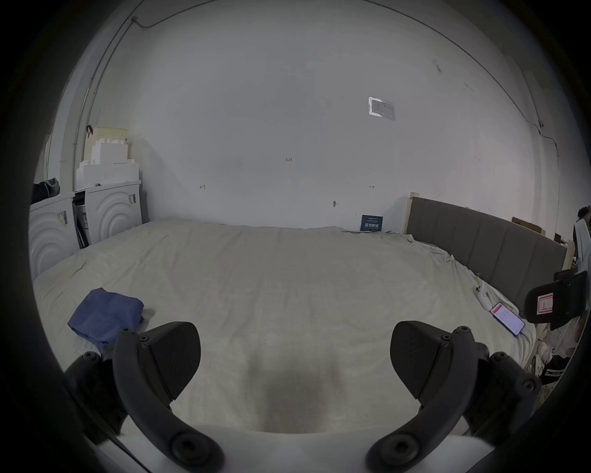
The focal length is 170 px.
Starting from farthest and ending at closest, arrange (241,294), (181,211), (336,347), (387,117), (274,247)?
(181,211)
(387,117)
(274,247)
(241,294)
(336,347)

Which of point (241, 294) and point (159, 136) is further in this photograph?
point (159, 136)

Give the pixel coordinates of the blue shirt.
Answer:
(106, 315)

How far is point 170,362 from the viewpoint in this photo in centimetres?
4.8

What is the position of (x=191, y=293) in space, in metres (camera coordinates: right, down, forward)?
(-0.287, 0.155, 0.409)

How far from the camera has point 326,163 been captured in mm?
1115

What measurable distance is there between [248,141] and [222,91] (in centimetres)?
49.5

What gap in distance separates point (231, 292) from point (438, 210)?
1.111 meters

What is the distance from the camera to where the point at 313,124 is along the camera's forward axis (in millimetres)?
1030

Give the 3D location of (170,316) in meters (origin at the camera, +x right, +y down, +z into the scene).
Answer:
(-0.298, 0.188, 0.316)

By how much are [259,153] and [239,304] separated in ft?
3.341

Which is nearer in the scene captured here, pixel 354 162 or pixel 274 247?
pixel 274 247

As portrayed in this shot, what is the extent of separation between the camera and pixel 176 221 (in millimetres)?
1097

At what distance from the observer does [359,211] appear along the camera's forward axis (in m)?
1.215

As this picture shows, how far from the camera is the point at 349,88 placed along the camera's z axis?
3.050 ft

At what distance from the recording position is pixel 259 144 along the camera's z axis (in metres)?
1.072

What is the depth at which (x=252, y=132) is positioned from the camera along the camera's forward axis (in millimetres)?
1043

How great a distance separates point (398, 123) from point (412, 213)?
2.322ft
